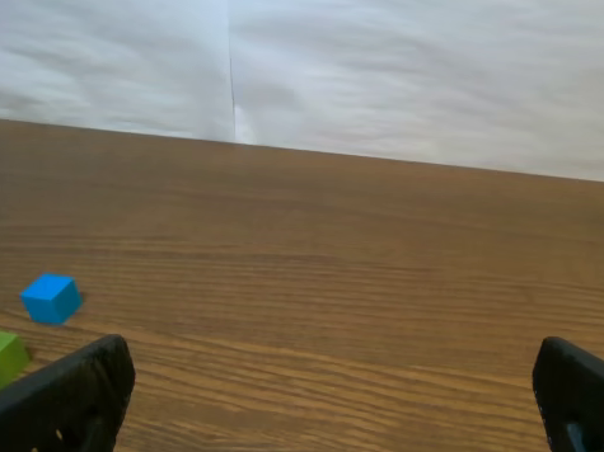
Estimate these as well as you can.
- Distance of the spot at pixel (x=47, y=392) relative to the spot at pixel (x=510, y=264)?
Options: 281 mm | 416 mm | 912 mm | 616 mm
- 416 mm
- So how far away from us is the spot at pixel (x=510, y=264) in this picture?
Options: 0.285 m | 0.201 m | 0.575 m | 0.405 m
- 0.405 m
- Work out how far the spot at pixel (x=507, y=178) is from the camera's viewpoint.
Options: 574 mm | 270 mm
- 574 mm
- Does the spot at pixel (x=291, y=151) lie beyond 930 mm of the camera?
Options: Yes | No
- No
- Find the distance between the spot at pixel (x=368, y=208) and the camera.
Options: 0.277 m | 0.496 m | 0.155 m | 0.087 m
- 0.496 m
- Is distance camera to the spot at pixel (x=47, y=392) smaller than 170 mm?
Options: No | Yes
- Yes
